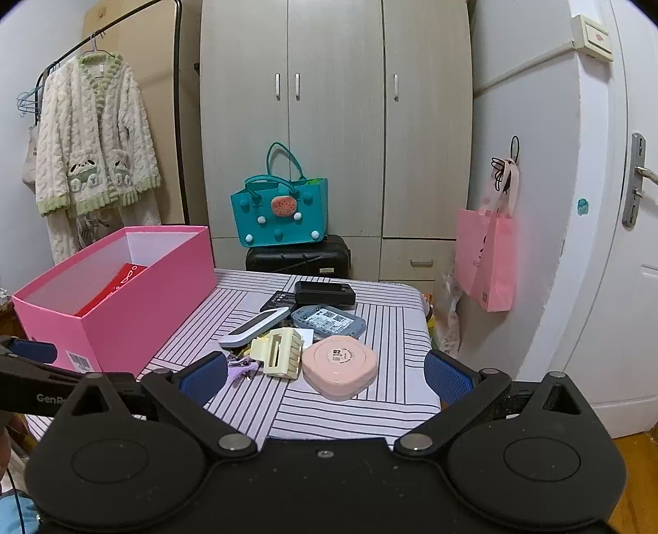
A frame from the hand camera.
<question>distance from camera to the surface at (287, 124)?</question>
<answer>About 105.0 cm.</answer>
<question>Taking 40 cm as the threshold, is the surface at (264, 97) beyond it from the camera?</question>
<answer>Yes.</answer>
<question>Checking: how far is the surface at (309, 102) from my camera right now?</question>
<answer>About 100.8 cm.</answer>
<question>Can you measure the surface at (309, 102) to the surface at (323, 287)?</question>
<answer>About 86.7 cm.</answer>
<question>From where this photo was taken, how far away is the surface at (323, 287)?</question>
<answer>About 48.9 cm.</answer>
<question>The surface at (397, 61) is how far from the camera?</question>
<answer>About 91.6 cm.</answer>
